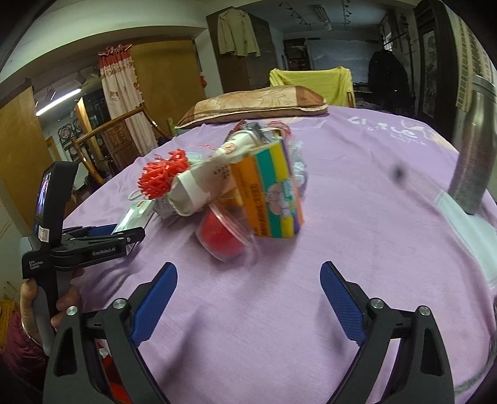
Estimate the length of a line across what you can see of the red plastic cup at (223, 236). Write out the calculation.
True size ~ 4.6 cm
Opposite edges: (203, 217), (241, 253)
Size in the image = sqrt((241 - 203)**2 + (253 - 217)**2) = 52 px
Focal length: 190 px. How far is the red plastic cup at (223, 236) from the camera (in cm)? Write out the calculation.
Depth = focal length * true size / size in the image = 190 * 4.6 / 52 = 16.8 cm
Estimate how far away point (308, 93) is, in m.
0.573
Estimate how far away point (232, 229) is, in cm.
15.4
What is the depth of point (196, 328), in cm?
13.0
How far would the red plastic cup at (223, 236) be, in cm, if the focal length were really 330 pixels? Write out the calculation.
Depth = focal length * true size / size in the image = 330 * 4.6 / 52 = 29.2 cm
